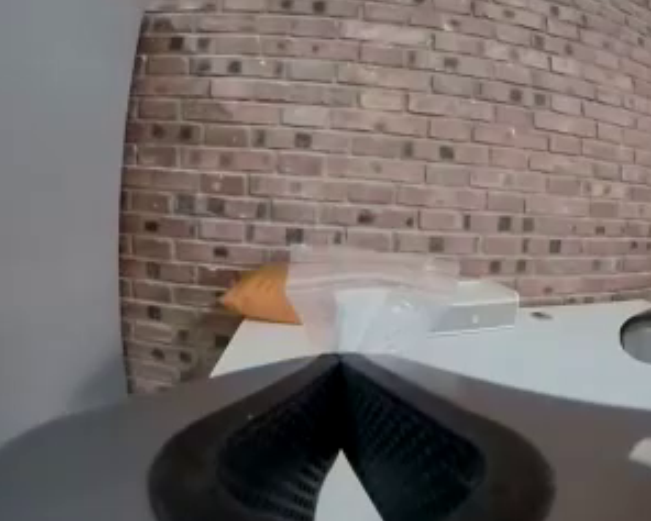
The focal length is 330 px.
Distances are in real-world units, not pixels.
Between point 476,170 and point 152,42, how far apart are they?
0.915m

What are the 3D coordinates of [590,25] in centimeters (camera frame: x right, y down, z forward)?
(84.3, -70.7, 69.3)

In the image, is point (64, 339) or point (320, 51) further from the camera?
point (320, 51)

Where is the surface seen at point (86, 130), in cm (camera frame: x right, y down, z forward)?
(-47.2, -23.4, 54.0)

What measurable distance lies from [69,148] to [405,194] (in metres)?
0.736

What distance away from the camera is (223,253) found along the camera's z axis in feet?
2.691

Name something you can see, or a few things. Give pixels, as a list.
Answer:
- small clear plastic bag [370,289]

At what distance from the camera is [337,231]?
0.815 metres

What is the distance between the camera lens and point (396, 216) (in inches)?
31.93

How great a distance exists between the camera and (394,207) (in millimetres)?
805

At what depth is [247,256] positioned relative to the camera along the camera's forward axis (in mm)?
823

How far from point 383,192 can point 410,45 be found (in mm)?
392

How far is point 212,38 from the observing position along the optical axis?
2.271ft

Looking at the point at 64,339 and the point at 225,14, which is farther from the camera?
the point at 225,14

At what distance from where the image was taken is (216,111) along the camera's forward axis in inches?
29.00

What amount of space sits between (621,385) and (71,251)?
1.039m

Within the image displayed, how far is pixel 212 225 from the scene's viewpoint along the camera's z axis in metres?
0.803
